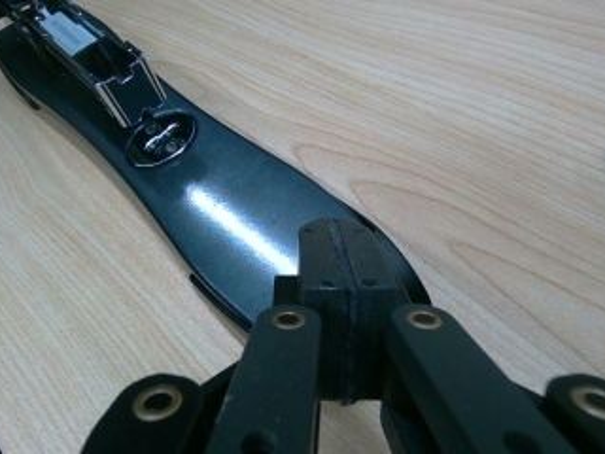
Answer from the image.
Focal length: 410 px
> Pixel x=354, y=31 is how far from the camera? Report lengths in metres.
0.191 m.
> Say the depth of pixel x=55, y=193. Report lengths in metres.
0.164 m.
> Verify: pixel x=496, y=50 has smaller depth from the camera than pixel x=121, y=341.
No.
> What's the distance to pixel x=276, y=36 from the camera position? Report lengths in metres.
0.197 m.
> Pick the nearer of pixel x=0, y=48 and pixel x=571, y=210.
Pixel x=571, y=210.
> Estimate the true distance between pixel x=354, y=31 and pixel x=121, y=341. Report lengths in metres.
0.164 m.
